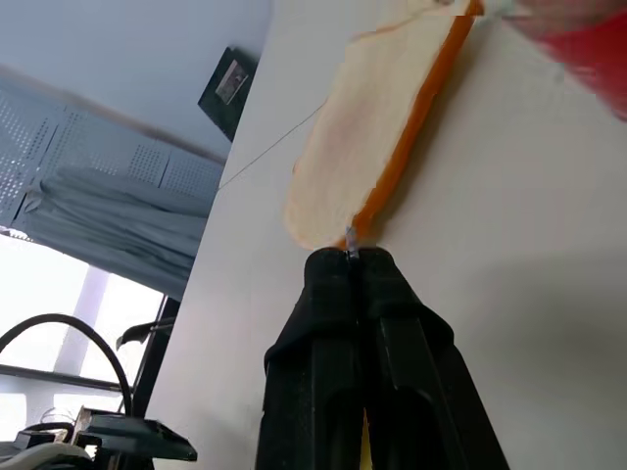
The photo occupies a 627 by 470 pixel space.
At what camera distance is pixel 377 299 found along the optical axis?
7.0cm

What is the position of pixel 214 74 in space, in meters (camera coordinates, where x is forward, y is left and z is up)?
(0.973, 0.241, 0.413)

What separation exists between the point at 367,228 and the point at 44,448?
0.21 metres

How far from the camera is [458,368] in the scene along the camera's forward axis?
63mm

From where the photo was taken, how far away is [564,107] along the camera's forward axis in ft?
0.43

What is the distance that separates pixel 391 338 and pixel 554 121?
115 mm

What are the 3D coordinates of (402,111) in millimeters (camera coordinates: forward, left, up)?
(185, -45, 61)

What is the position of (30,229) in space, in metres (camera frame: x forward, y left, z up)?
(1.184, 0.860, 0.027)

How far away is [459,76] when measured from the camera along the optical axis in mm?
186

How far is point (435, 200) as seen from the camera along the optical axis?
0.17m

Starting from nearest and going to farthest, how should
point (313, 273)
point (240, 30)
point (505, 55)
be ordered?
1. point (313, 273)
2. point (505, 55)
3. point (240, 30)

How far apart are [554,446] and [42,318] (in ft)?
0.95

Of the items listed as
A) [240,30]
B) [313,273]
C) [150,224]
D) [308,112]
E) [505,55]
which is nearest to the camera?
[313,273]

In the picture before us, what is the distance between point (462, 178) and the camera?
162mm

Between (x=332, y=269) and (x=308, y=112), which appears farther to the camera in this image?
(x=308, y=112)

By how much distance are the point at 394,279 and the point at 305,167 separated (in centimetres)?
19.0

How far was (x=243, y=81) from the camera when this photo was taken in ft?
3.05

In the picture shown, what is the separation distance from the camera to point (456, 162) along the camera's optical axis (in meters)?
0.17

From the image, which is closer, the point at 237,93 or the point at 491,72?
the point at 491,72

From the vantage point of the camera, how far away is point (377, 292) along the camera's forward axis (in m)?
0.07

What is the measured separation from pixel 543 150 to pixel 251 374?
0.774ft

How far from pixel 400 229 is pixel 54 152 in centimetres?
141.5

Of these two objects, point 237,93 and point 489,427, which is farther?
point 237,93
